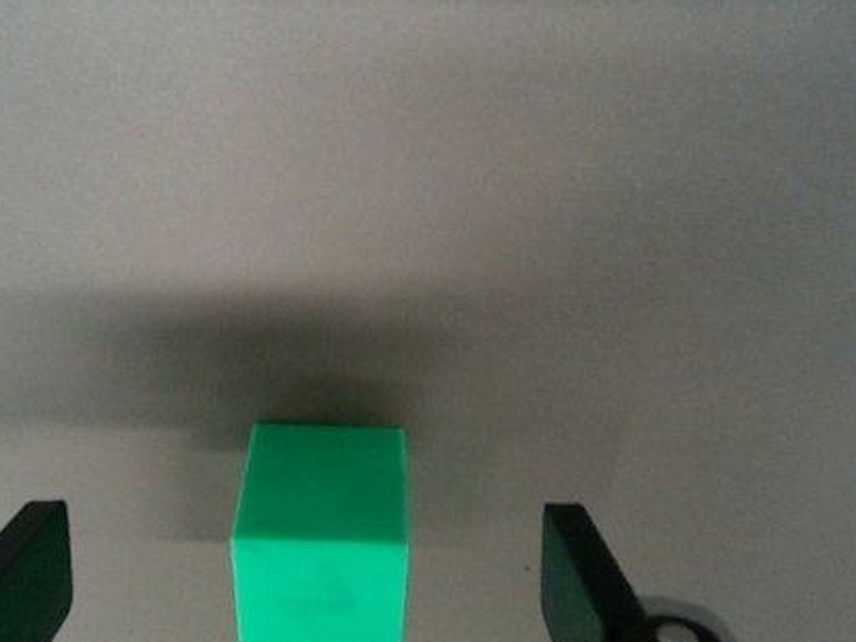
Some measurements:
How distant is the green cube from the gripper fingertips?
1.6 cm
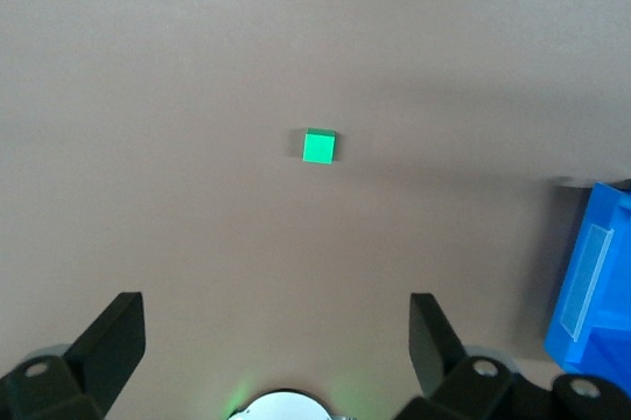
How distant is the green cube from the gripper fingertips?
39.5 cm
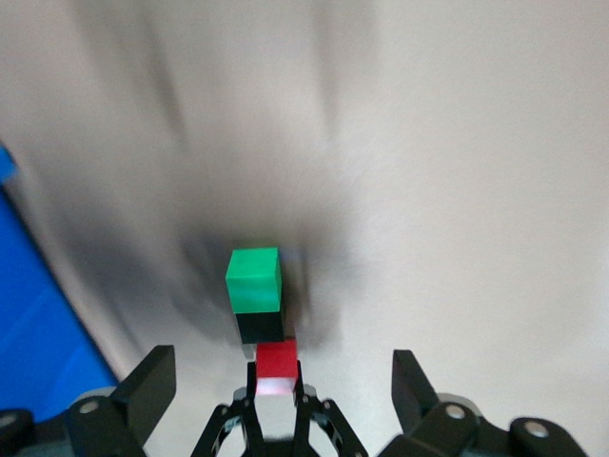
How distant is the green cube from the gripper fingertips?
8.4 cm
